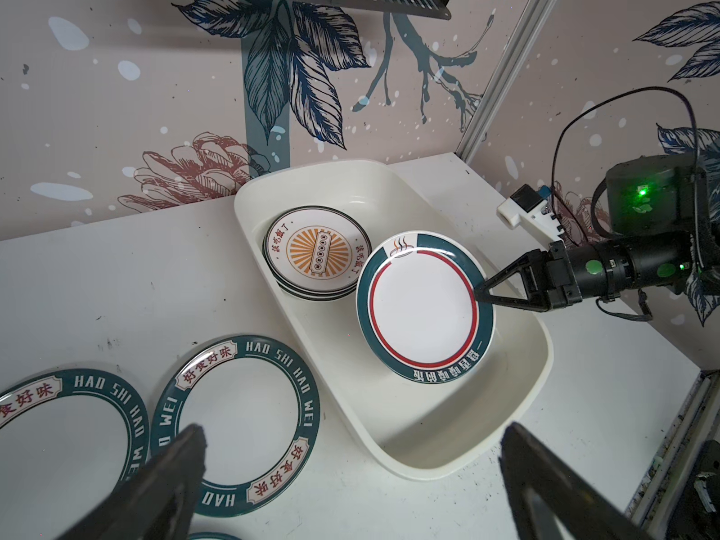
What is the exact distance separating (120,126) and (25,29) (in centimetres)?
12.2

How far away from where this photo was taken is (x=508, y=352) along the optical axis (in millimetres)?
487

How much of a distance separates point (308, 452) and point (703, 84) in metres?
0.823

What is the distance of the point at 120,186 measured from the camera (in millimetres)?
476

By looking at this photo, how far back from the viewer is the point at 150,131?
0.449 metres

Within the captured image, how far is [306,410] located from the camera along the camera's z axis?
37.4cm

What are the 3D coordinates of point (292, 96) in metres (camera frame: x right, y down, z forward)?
(-0.123, -0.294, 0.542)

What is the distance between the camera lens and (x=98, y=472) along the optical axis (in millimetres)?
298

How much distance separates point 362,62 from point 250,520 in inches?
26.53

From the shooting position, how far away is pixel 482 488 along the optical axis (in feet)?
1.250

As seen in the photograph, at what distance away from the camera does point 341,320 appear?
0.470 meters

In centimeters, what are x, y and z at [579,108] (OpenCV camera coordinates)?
(48.4, -33.5, 67.8)

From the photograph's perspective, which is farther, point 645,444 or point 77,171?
point 645,444

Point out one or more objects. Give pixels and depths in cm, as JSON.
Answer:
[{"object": "lettered plate", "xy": [249, 411], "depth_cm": 36.5}]

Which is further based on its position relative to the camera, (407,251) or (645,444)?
(645,444)

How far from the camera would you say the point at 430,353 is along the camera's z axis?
1.218 feet

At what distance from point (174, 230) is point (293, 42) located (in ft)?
1.140

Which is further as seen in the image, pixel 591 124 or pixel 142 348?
pixel 591 124
